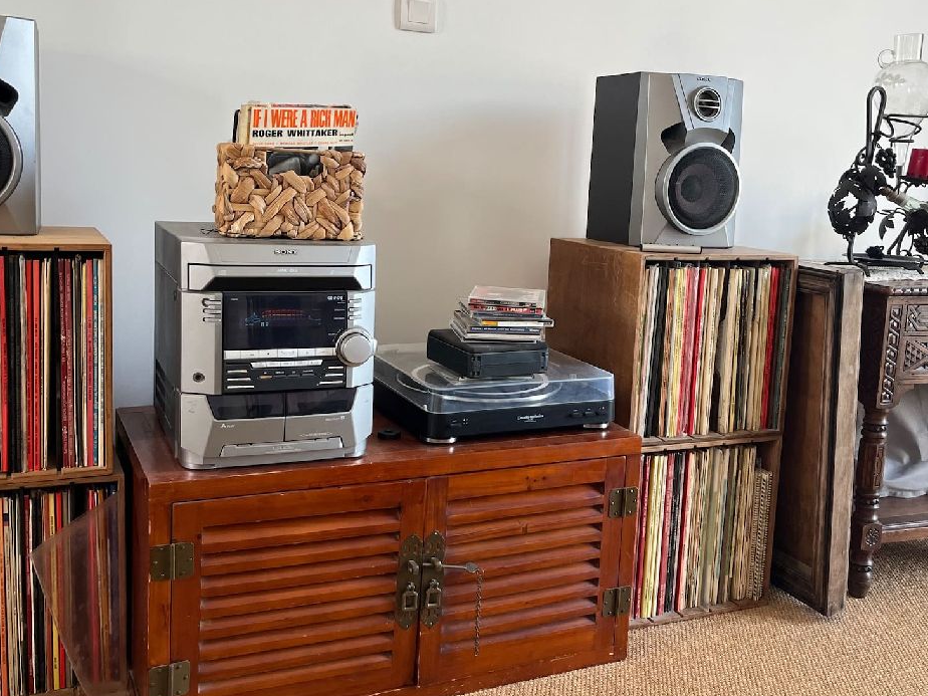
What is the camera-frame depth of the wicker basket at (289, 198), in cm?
160.2
